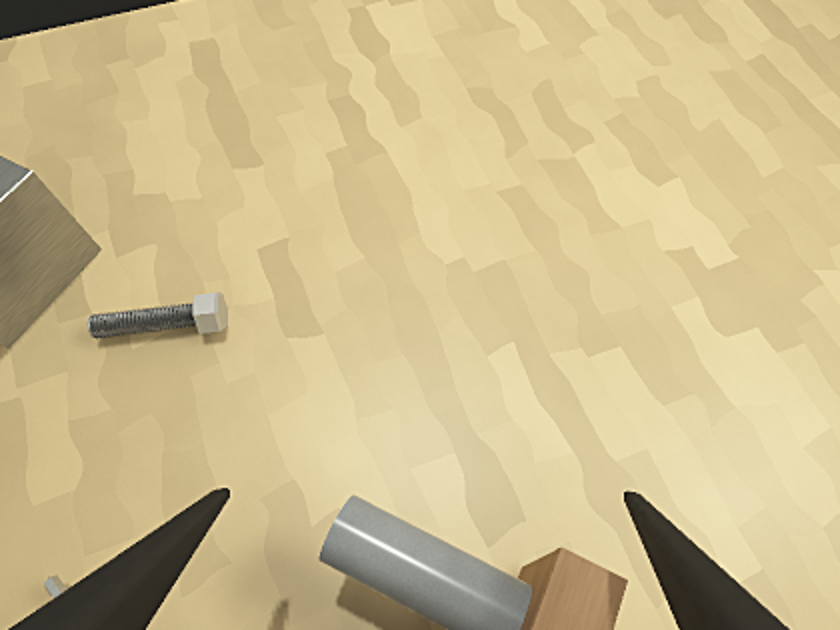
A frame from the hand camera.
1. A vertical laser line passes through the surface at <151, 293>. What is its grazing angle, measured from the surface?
90°
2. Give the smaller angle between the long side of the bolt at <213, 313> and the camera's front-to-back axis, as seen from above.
84°
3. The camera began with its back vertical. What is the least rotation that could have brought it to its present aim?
64°
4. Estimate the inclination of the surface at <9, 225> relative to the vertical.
0°
